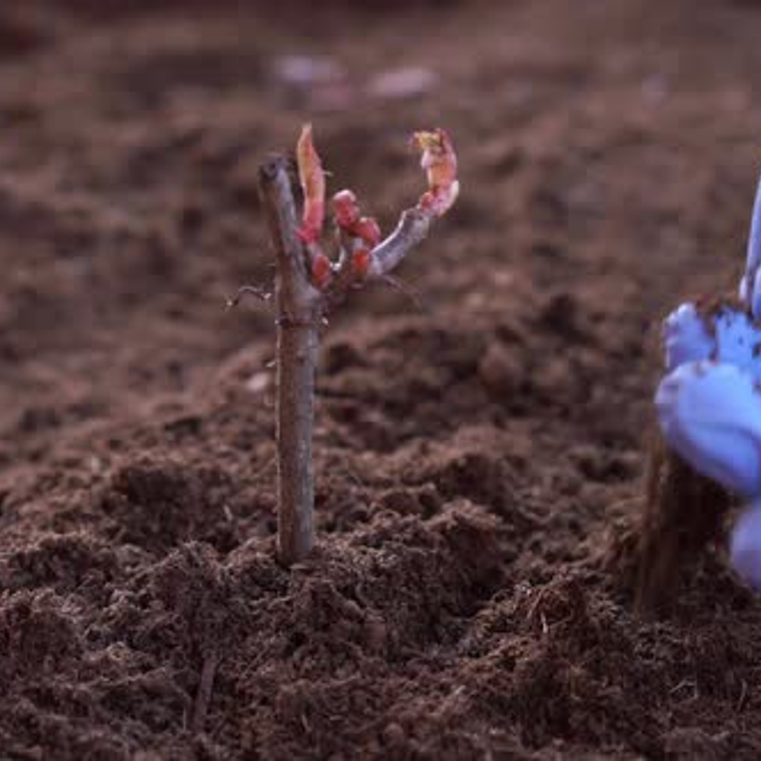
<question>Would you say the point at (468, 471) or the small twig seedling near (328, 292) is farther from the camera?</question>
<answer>point at (468, 471)</answer>
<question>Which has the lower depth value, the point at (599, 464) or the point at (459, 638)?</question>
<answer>point at (459, 638)</answer>
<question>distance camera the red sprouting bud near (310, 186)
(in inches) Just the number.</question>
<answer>17.9</answer>
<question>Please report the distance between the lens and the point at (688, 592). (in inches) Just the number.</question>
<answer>20.0</answer>
